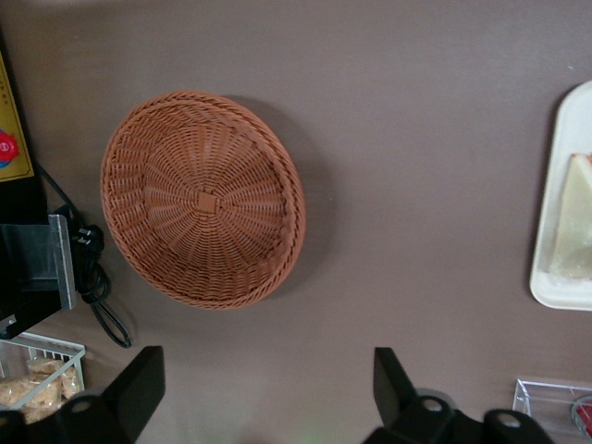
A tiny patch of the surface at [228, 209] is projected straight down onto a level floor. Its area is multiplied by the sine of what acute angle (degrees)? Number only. 90
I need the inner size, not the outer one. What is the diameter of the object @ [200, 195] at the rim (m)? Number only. 0.273
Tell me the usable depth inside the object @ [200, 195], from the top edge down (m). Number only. 0.045
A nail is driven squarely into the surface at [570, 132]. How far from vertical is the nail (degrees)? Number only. 1
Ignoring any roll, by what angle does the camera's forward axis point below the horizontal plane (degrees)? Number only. 68
